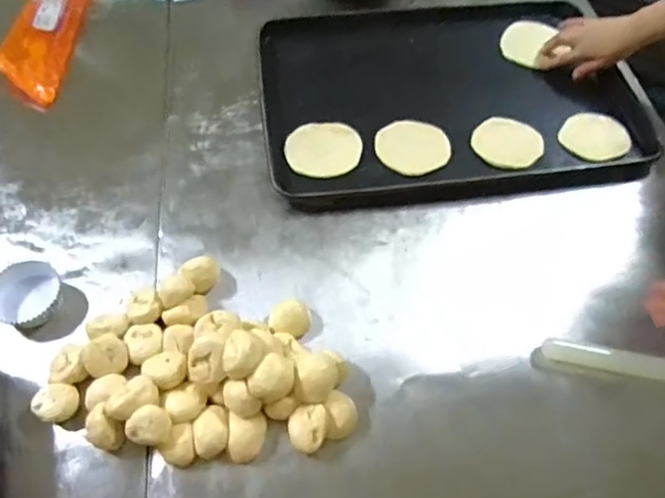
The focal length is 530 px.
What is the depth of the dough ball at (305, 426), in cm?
59.6
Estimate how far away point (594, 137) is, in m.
0.845
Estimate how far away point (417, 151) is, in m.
0.812
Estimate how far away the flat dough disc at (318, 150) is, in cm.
81.7
